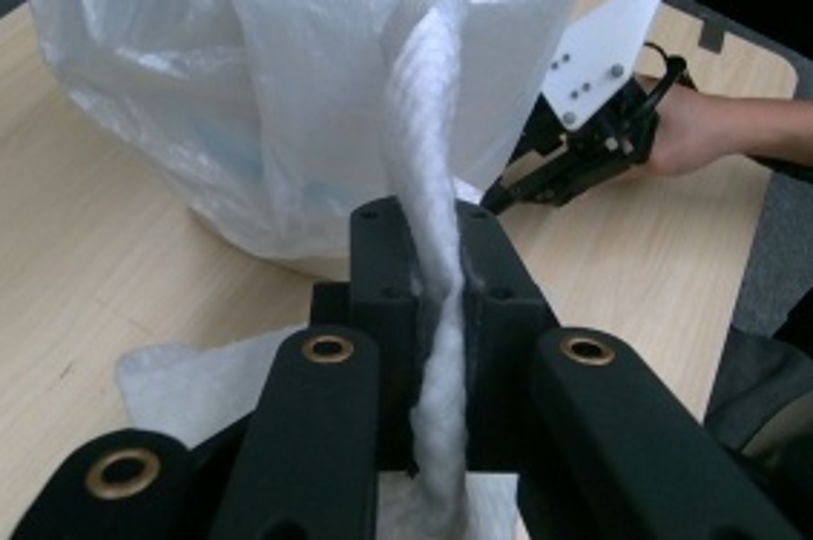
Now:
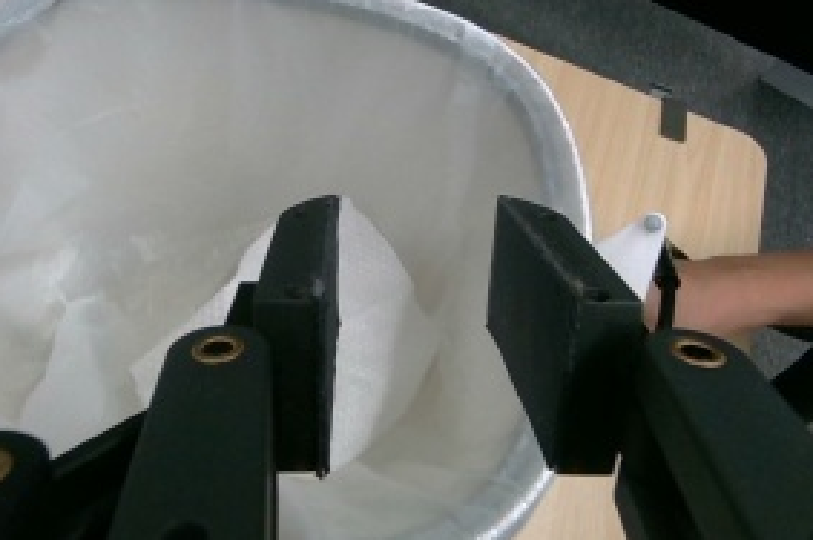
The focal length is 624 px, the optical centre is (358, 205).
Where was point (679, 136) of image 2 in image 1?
[716, 48]
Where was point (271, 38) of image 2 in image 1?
out of view
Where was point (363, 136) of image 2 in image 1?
out of view
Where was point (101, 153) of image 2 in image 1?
out of view
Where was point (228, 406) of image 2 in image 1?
on the gripper
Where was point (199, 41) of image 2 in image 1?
out of view
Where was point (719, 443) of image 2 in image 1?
on the gripper
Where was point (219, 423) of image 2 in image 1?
on the gripper
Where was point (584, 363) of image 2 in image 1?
on the gripper
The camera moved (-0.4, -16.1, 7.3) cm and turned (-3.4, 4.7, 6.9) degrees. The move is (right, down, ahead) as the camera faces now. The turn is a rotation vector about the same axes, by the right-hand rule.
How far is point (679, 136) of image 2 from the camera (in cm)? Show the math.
In image 1: (716, 48)
Lens distortion: small
Without the rotation = (716, 48) rotated by (3.4, -4.7, -6.9) degrees = (634, -23)
Shift in y = -23 - 136 = -159 px
Pixels from centre = -23 - 205 = -228 px
Depth = (focal length × move down - pixels from centre × move ahead) / shift = (624 × (-16.1) - (-228) × 7.3) / (-159) = (-10046.4 - (-1664.4)) / (-159) = -8382 / (-159) = 52.7 cm
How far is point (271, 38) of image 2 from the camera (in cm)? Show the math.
In image 1: out of view, so can't triangulate
Depth by eye ≈ 23.2 cm
